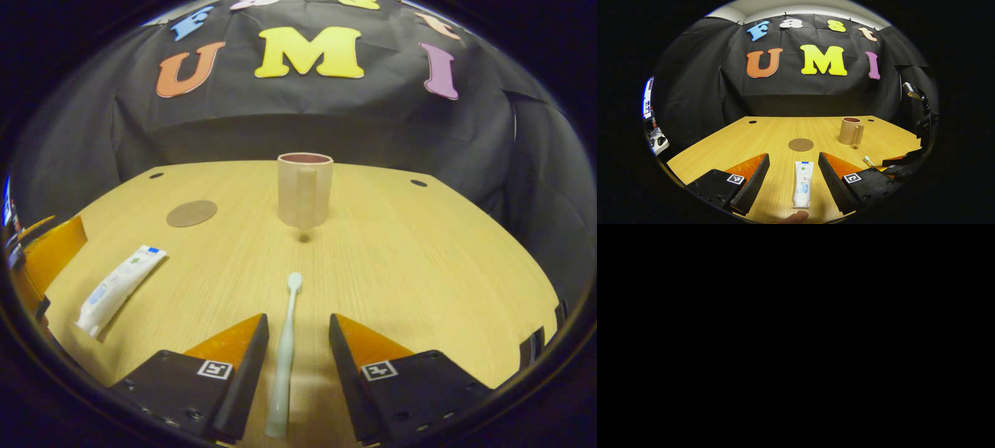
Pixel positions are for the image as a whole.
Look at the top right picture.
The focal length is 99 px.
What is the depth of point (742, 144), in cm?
30.6
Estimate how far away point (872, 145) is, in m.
0.27
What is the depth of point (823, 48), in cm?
57.4
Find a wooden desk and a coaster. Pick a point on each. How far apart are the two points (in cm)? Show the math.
Wooden desk: pixel (746, 139), depth ≈ 34.7 cm
Coaster: pixel (800, 144), depth ≈ 32.6 cm
Difference in the image plane ≈ 21.3 cm
Depth difference = 34.7 − 32.6 = 2.1 cm
Straight-line distance = √(difference in the image plane² + depth difference²) = √(21.3² + 2.1²) = 21.4 cm
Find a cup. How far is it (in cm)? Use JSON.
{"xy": [850, 134], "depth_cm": 29.4}
